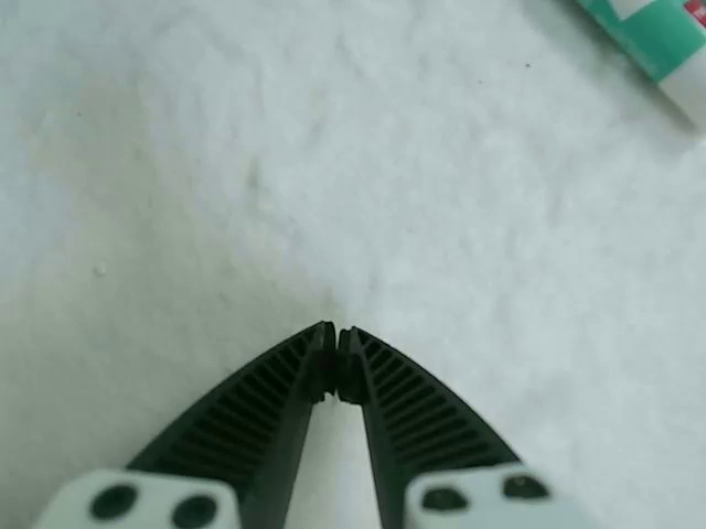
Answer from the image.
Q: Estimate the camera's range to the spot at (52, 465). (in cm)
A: 13.6
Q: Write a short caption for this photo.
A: Gripper above a pale surface
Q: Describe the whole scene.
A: A two-fingered black gripper with white mounts reaches in from the bottom edge, its fingertips nearly touching. Below it is a pale, slightly mottled surface that is mostly empty. Part of a green and white object with a bit of red shows in the top right corner.
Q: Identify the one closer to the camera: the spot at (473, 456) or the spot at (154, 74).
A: spot at (473, 456)
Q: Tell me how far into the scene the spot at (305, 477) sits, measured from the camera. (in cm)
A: 13.6
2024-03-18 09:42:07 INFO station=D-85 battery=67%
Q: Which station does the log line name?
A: D-85
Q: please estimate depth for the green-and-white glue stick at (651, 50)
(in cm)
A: 13.8
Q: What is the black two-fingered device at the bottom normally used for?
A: It is used for gripping and picking up objects.
